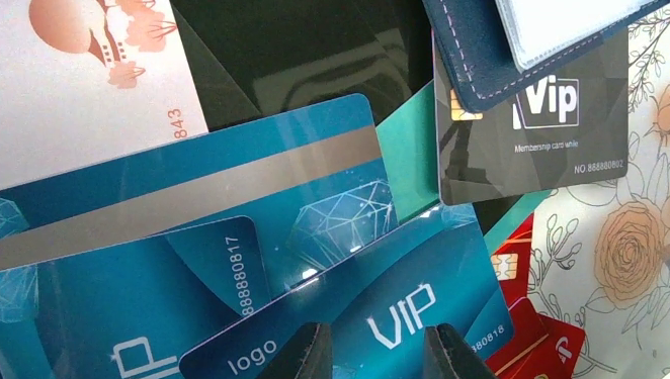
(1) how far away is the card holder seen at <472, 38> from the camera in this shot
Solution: Somewhere near 109 millimetres.
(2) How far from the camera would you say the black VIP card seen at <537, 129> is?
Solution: The black VIP card seen at <537, 129> sits about 130 millimetres away.
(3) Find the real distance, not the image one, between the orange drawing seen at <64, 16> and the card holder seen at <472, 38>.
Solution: roughly 90 millimetres
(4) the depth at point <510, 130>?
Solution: That's 125 millimetres.
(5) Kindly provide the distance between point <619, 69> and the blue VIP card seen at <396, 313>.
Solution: Estimated: 114 millimetres.
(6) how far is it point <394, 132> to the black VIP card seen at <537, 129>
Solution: About 49 millimetres, straight-line.
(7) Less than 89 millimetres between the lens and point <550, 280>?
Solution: No
